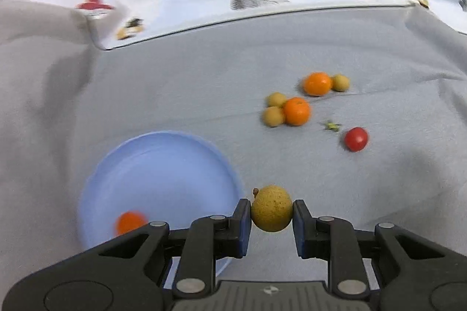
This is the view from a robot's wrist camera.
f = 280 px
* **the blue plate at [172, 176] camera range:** 31.0 centimetres
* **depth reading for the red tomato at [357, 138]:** 34.2 centimetres
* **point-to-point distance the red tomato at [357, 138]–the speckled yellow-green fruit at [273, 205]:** 24.0 centimetres
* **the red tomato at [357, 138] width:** 3.3 centimetres
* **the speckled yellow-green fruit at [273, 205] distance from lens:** 13.1 centimetres
